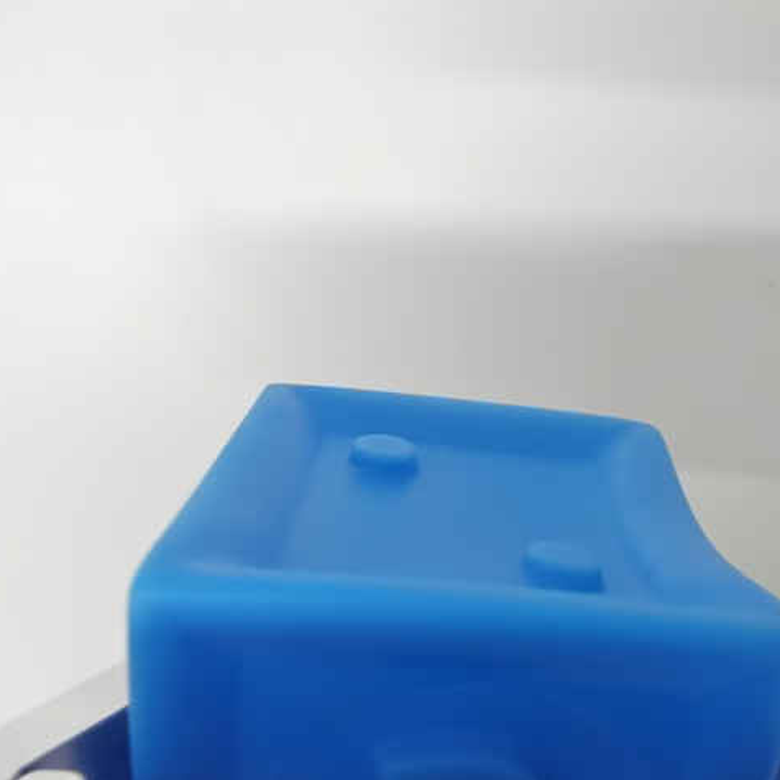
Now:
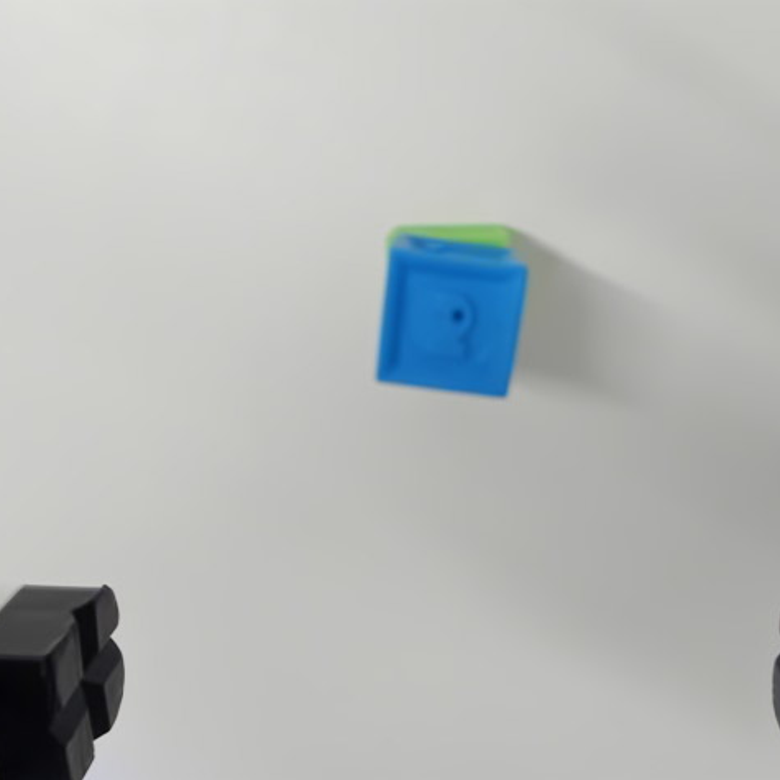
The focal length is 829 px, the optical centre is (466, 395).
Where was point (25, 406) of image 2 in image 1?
out of view
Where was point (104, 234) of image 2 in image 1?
out of view
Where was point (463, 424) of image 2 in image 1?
out of view
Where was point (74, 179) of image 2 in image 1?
out of view
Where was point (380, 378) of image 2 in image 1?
out of view
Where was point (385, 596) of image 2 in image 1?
out of view
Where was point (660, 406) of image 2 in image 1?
out of view
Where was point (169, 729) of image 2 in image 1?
out of view
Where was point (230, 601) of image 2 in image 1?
out of view
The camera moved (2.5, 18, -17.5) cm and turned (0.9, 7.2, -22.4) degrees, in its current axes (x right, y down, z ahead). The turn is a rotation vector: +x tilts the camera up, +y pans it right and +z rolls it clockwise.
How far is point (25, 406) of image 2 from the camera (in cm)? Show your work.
Match in image 1: out of view, so can't triangulate
Depth by eye ≈ 43.2 cm
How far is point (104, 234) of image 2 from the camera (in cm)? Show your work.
Match in image 1: out of view, so can't triangulate
Depth by eye ≈ 40.9 cm
